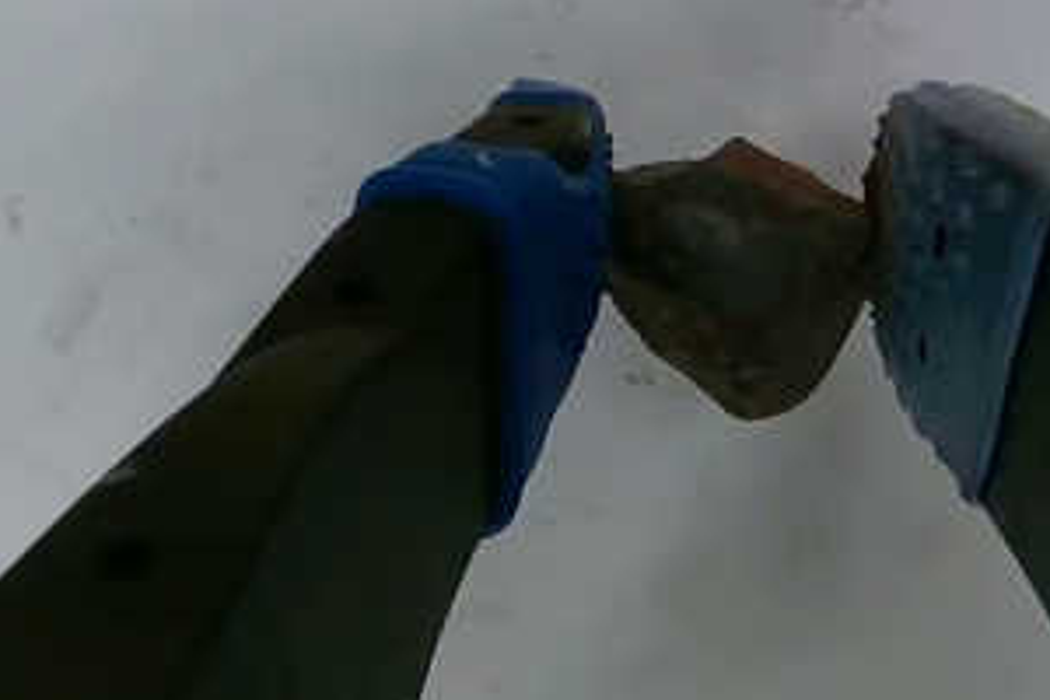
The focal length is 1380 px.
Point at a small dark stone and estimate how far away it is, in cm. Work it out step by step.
Pixel: (740, 257)
Endpoints: (614, 196), (840, 335)
Size in the image = √((840 - 614)² + (335 - 196)²) = 265 px
Real size ≈ 2.7 cm
Distance = focal length · real size / size in the image = 1380 · 2.7 / 265 = 14.1 cm
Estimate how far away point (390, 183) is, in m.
0.12
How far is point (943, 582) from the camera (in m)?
0.16
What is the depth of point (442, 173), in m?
0.11
